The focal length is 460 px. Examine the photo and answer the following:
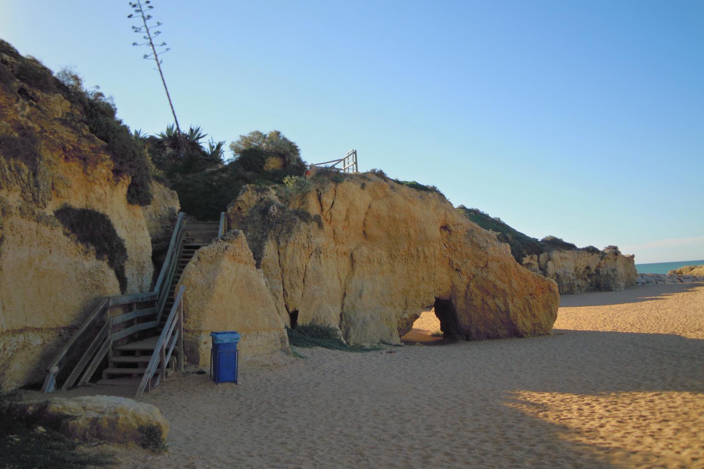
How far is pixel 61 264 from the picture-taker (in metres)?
9.29

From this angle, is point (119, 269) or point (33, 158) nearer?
point (33, 158)

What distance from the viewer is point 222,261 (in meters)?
11.4

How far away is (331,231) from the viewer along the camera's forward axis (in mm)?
16859

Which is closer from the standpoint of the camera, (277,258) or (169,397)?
(169,397)

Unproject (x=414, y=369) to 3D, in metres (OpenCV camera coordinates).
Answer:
(1.71, 3.66, 12.47)

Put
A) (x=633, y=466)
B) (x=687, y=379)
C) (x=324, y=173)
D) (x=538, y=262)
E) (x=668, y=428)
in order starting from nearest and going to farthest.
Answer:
(x=633, y=466) < (x=668, y=428) < (x=687, y=379) < (x=324, y=173) < (x=538, y=262)

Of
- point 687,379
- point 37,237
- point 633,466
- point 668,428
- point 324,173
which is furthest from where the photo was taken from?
point 324,173

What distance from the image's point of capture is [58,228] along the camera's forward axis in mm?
9461

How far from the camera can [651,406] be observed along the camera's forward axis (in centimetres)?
876

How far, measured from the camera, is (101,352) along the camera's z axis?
29.9 feet

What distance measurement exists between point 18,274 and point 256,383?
4998mm

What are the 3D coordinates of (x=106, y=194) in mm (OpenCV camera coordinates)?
(-5994, -972, 11211)

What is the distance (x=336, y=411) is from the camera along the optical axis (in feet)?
27.4

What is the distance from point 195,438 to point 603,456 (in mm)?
5753

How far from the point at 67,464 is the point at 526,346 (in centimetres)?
1508

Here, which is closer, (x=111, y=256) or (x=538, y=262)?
(x=111, y=256)

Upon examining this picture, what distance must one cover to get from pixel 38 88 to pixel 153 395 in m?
6.94

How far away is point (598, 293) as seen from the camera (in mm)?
42469

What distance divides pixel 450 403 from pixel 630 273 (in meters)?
48.1

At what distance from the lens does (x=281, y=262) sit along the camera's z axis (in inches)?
601

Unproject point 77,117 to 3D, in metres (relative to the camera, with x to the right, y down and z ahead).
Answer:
(-6.28, -2.67, 10.53)

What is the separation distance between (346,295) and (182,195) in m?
7.59
